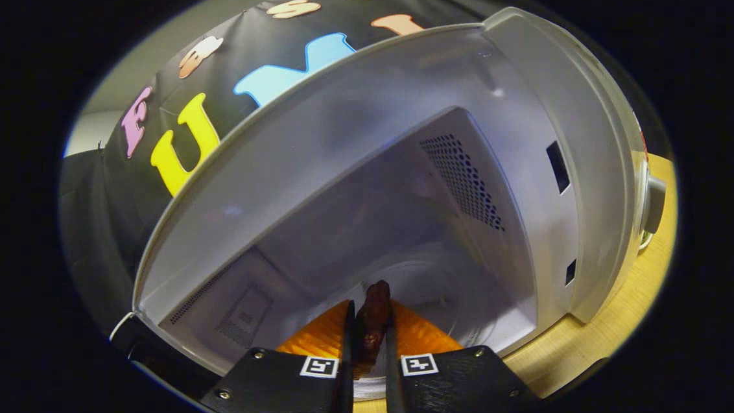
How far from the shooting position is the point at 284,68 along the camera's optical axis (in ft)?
1.297

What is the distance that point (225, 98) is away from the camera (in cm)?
40.0

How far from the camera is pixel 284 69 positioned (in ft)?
1.300

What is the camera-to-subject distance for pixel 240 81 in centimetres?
39.3

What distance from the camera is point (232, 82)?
392 mm

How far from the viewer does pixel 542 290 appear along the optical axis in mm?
81

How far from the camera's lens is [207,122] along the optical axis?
409mm

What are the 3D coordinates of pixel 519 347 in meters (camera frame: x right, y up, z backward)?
(0.112, -0.117, -0.088)

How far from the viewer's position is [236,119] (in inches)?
16.41
